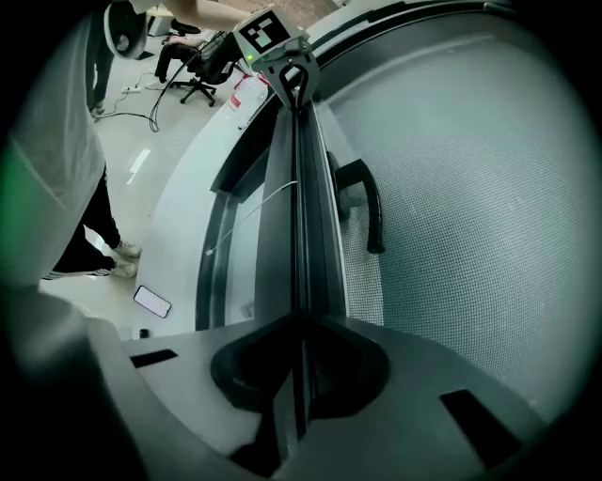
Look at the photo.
1. Which is the more distant of the point at column 375, row 274 and the point at column 228, row 178?
The point at column 228, row 178
2. Range to the point at column 197, row 300?
563mm
3. How far does the point at column 418, row 286 lie from the point of view of this shot?
121mm
4. Q: distance between the point at column 356, row 261 and the point at column 369, row 298?
48mm
5. Between the point at column 182, row 297 and the point at column 369, row 298, which is at greater depth?
The point at column 182, row 297
6. Not the pixel distance, the real one: how far is the point at column 375, row 274 from the point at column 228, row 178?
793mm
